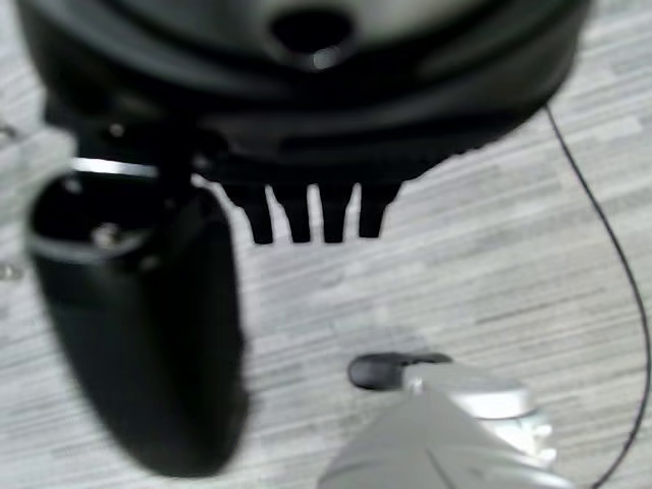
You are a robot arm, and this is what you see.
The camera is separated from the spot at (x=78, y=439) by 72.4 cm.
The camera is separated from the spot at (x=36, y=165) by 77.4 cm.
The camera is separated from the spot at (x=480, y=301) by 59.1 cm.
The camera is separated from the spot at (x=163, y=384) by 7.7 cm.
